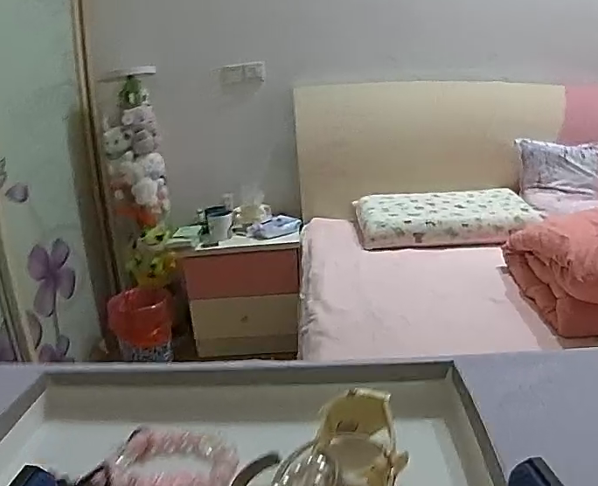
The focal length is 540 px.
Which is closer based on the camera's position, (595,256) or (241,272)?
(595,256)

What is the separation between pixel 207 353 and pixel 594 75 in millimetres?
2117

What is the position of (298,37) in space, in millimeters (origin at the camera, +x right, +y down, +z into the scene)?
(2, -869, 2160)

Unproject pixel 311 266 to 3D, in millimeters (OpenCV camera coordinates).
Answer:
(41, 74, 1749)

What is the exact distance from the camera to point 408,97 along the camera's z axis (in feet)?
7.054

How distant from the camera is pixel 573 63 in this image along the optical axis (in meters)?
2.130

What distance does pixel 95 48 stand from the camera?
2.171 metres

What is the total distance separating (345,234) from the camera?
2.039m

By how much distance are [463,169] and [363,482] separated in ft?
6.809

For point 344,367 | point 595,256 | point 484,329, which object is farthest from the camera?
point 484,329

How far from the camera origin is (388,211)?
6.401 ft

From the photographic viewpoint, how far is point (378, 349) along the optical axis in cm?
116.1

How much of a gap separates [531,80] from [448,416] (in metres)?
2.193

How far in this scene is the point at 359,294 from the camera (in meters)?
1.473

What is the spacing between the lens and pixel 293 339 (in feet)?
6.825

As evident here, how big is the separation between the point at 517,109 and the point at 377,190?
0.712 metres

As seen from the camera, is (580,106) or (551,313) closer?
(551,313)

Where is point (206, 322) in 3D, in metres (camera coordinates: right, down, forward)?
(-0.363, 0.308, 2.091)

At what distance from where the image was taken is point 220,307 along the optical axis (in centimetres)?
207.5

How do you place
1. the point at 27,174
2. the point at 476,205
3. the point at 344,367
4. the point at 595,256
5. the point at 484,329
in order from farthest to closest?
the point at 476,205
the point at 27,174
the point at 484,329
the point at 595,256
the point at 344,367

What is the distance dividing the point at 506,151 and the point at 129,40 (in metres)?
1.675

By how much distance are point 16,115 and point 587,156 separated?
2226 mm

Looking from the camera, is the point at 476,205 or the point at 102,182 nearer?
the point at 476,205
